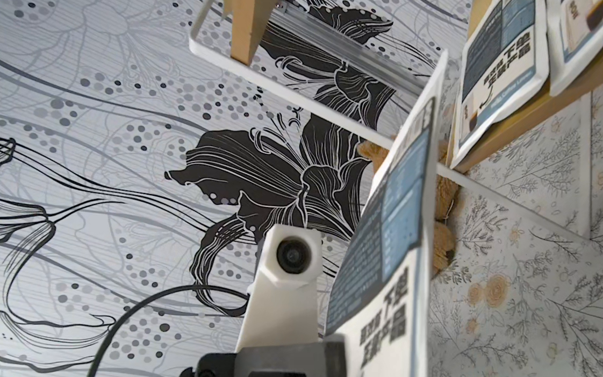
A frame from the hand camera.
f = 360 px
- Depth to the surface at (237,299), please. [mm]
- Roughly 754 mm.
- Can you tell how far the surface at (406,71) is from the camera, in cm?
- Roughly 88.0 cm.
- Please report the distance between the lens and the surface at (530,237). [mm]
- Roughly 367 mm.
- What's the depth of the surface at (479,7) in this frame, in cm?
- Roughly 32.4 cm.
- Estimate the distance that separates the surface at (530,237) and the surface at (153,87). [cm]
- Roughly 72.6 cm.
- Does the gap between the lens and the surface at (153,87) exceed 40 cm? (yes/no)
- Yes.
